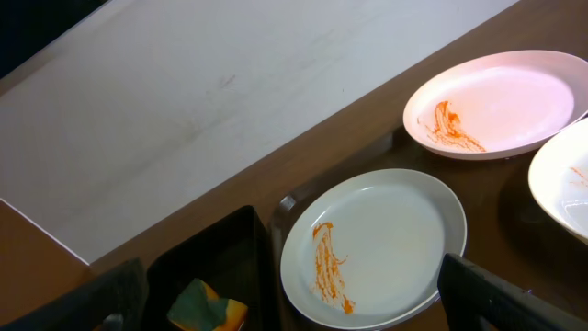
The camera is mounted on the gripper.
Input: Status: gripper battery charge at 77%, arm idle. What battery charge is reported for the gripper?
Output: The reported gripper battery charge is 77%.
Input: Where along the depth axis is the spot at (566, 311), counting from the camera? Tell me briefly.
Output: About 186 mm.
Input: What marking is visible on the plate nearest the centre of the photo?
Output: Orange streaks
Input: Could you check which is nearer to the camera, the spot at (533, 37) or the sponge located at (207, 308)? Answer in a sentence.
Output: The sponge located at (207, 308) is in front.
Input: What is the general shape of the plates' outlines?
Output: The plates have a rounded outline.
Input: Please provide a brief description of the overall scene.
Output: Several pale plates rest on a brown table beside a black container that holds a small sponge-like item. A plain light-coloured surface is visible behind the table, and dark gripper parts appear at the lower edge of the view.
